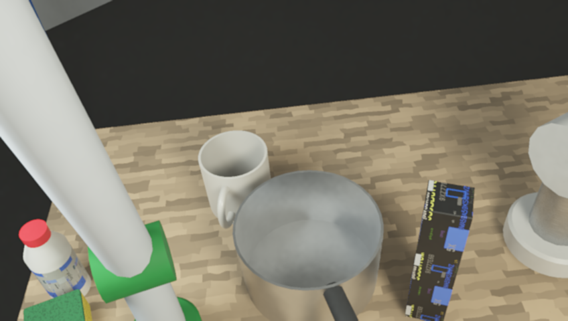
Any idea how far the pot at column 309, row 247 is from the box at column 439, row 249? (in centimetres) ~21.5 centimetres
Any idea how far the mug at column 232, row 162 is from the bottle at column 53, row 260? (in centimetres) ~27.2 centimetres
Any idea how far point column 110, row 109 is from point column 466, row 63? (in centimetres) ~151.3 centimetres
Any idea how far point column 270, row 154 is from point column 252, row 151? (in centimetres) ~8.1 centimetres
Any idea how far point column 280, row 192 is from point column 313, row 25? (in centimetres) ~201.8 centimetres
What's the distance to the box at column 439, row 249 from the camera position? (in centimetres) ~50.9 centimetres
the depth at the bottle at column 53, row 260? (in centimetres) ~60.1 centimetres
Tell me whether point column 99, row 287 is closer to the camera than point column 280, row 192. yep
